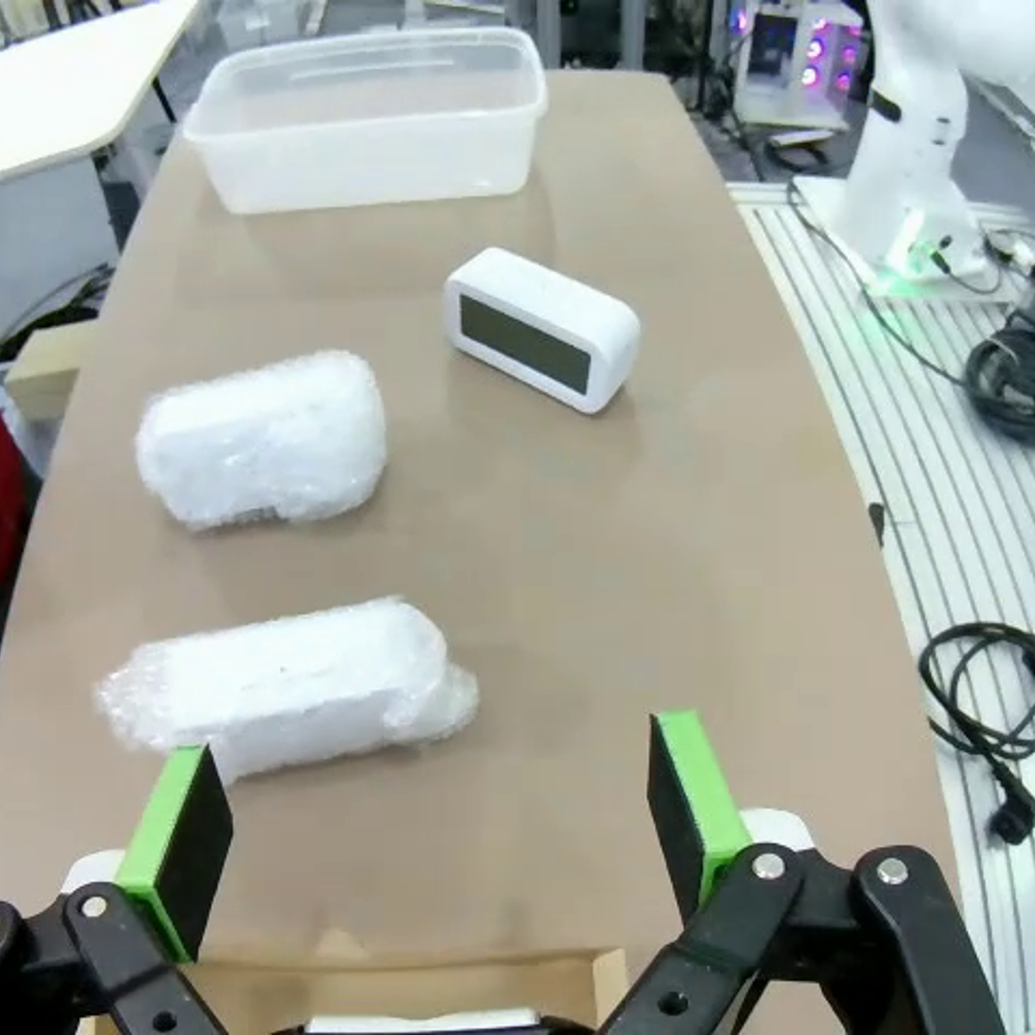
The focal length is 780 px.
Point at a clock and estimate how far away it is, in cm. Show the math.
Position in the image: (531, 322)
Opposite edges: (449, 281), (629, 370)
Size in the image = √((629 - 449)² + (370 - 281)²) = 201 px
Real size ≈ 14.0 cm
Depth = focal length × real size / size in the image = 780 × 14.0 / 201 = 54.3 cm
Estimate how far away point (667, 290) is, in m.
0.61
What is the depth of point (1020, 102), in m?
2.05
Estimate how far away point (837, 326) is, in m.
0.77
